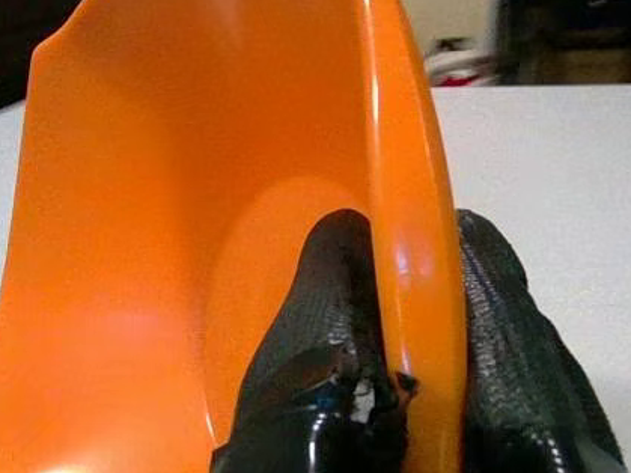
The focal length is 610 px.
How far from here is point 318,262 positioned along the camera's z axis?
0.236 feet

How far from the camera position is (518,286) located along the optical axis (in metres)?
0.068

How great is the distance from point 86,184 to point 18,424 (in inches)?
2.98

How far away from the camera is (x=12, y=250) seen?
7.78 inches

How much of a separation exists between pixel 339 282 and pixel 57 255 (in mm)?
156

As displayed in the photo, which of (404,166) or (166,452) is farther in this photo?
(166,452)

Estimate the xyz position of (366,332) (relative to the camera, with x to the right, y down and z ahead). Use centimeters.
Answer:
(0.5, 1.0, 6.4)

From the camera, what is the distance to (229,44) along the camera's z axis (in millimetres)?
146

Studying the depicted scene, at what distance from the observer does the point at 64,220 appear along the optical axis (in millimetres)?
198

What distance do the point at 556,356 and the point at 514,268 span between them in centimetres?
1.3

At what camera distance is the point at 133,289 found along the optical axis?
198 millimetres

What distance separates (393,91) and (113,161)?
5.69 inches

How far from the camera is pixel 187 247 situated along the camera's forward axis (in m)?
0.191

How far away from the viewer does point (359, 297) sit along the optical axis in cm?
6.7

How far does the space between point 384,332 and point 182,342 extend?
0.140m

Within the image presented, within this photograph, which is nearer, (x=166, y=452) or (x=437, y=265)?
(x=437, y=265)

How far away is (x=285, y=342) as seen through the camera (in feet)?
0.210

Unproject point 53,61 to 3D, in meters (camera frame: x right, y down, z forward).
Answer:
(-0.077, -0.052, 0.179)

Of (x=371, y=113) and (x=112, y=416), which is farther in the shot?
(x=112, y=416)

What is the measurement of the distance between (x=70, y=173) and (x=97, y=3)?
0.058m

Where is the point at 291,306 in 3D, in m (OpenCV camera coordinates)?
(-0.003, 0.008, 0.069)
